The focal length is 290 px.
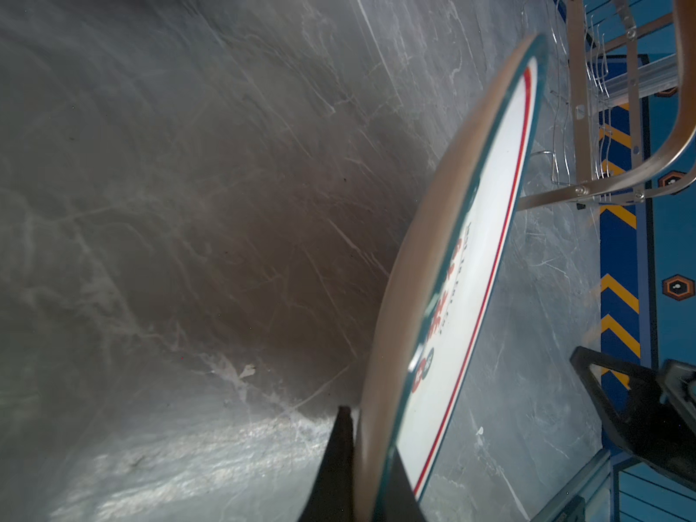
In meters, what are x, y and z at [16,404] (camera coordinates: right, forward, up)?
(-0.112, 0.106, -0.046)

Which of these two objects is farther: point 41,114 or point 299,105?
point 299,105

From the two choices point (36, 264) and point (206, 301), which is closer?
point (36, 264)

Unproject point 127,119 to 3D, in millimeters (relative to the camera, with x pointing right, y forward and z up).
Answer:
(-91, 125, 55)

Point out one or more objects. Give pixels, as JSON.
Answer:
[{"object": "plate", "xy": [465, 289]}]

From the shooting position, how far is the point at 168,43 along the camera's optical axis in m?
0.134

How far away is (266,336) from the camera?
0.158 m

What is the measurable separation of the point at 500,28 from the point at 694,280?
1.927 feet

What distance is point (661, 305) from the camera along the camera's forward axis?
548mm

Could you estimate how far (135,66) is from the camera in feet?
0.416

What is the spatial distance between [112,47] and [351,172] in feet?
0.408

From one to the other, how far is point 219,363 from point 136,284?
0.049 m

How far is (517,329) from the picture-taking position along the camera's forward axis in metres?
0.339

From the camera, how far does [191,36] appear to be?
139 millimetres

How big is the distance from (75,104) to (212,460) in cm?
15.1

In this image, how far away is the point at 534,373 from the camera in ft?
1.201

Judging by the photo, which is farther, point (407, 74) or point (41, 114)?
point (407, 74)

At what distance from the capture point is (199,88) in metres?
0.141
